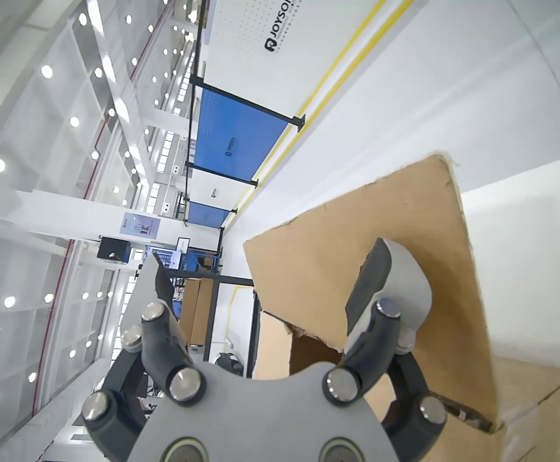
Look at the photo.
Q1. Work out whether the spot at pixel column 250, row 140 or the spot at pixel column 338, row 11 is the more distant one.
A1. the spot at pixel column 250, row 140

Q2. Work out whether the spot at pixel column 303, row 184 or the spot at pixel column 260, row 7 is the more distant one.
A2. the spot at pixel column 303, row 184

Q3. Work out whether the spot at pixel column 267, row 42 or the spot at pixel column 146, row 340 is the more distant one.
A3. the spot at pixel column 267, row 42

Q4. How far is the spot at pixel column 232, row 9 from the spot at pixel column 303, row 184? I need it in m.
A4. 1.41 m

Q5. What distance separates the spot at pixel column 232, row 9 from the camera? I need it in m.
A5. 1.33 m

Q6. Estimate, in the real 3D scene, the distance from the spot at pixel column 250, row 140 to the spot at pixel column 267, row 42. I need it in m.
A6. 1.19 m

